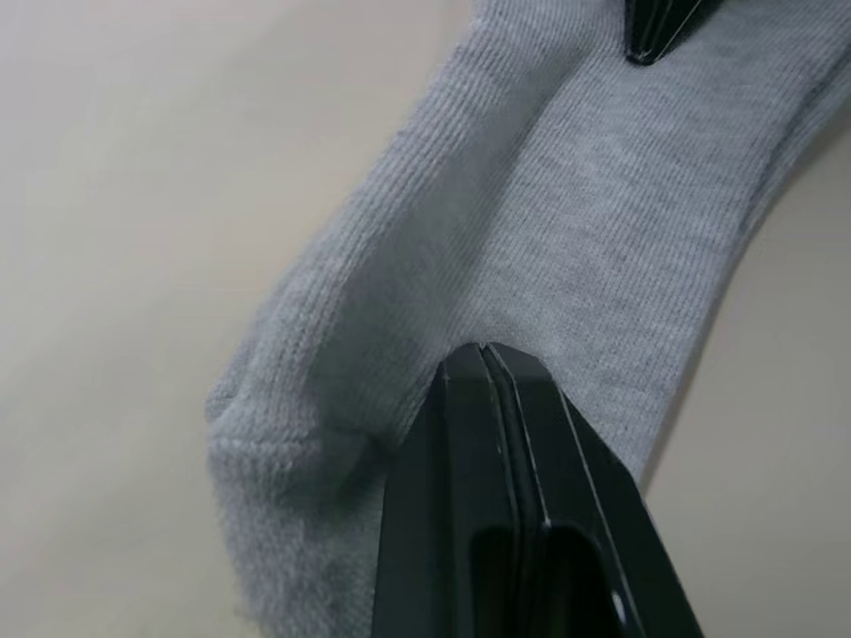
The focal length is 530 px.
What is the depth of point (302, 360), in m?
0.071
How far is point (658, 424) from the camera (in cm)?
8.6
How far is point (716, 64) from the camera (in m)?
0.105
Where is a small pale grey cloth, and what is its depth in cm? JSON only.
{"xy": [565, 202], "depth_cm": 9.8}
